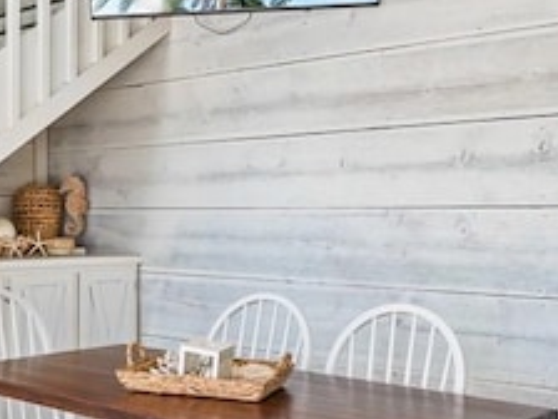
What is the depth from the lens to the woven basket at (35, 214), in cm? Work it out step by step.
Opposite edges: (37, 181), (37, 240)
Real size across the line of sight: about 29.4 cm
Size in the image = 240 - 181 = 59 px
Focal length: about 900 px
Distance = focal length * real size / size in the image = 900 * 29.4 / 59 = 448.5 cm
